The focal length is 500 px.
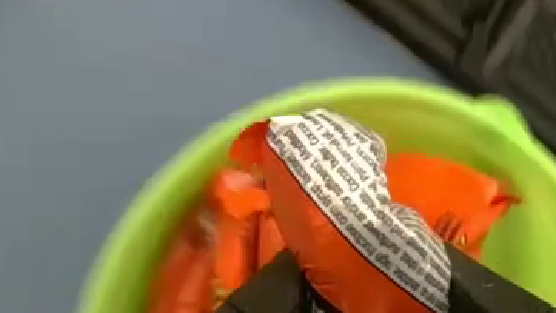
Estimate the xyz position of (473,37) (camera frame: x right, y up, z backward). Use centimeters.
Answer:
(9.5, 5.8, -23.5)

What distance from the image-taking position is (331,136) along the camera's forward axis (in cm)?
8.3

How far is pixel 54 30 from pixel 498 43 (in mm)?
198

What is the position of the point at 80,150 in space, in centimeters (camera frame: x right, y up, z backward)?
(-8.3, 0.2, -22.1)

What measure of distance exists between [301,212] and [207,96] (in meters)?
0.16

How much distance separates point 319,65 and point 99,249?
0.423 ft

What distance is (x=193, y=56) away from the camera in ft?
0.76

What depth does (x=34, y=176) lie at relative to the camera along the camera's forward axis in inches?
8.53

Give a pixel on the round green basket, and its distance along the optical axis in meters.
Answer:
[125,286], 0.129 meters

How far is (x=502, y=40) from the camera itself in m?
0.23

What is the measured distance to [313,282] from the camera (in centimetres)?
7.9

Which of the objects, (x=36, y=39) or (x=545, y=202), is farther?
(x=36, y=39)

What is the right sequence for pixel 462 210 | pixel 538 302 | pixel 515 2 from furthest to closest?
pixel 515 2
pixel 462 210
pixel 538 302

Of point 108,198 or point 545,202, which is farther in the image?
point 108,198

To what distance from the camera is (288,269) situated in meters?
0.09

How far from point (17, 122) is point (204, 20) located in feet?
0.29

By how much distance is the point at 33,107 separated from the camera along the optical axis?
0.719 ft

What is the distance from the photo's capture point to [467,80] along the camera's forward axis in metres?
0.24
